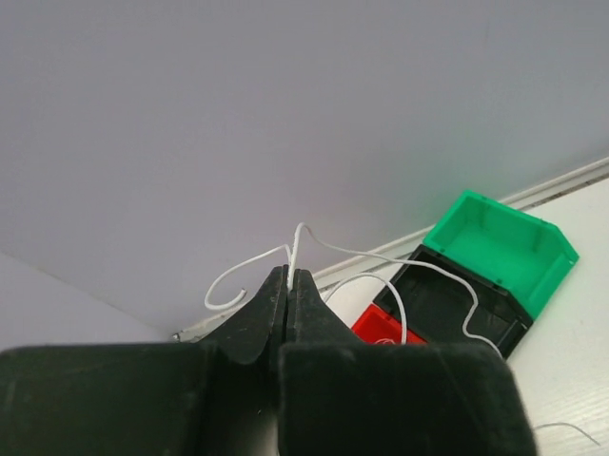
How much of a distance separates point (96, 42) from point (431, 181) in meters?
0.467

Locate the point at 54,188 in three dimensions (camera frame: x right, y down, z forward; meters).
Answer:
(-0.298, -0.053, 0.435)

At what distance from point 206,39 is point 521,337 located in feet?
1.719

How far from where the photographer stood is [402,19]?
37.8cm

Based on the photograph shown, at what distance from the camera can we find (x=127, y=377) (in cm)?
3.1

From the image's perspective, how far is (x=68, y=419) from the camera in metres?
0.030

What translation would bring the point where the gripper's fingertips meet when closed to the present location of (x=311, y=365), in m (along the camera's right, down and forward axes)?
(0.006, -0.005, -0.117)

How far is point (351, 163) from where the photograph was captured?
514 mm

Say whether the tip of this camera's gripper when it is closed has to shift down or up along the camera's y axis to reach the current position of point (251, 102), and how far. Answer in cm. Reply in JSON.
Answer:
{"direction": "up", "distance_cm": 16.1}

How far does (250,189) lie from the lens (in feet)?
1.665

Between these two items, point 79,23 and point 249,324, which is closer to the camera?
point 249,324

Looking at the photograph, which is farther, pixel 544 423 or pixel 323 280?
pixel 323 280

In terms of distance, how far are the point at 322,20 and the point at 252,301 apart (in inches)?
13.58

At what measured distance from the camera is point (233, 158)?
18.17 inches

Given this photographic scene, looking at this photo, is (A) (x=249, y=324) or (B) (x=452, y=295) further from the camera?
(B) (x=452, y=295)

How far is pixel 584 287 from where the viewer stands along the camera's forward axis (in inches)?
20.89

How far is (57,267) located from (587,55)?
76.8cm

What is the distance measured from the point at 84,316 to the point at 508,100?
0.687 metres

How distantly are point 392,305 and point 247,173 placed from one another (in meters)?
0.282

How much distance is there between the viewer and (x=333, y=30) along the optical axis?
1.216ft

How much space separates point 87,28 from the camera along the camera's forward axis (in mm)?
321

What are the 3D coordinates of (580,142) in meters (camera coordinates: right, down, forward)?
(0.439, -0.145, 0.591)

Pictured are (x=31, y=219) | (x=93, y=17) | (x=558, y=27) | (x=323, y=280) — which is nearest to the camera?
(x=93, y=17)

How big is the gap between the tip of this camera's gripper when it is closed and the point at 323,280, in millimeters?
554

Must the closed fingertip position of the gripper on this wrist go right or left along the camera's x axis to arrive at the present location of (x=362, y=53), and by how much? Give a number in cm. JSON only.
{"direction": "right", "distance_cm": 6.4}

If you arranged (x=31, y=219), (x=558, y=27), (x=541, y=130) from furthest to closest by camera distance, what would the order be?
(x=541, y=130)
(x=31, y=219)
(x=558, y=27)

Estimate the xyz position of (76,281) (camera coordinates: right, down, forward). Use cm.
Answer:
(-35.5, 7.5, 56.8)
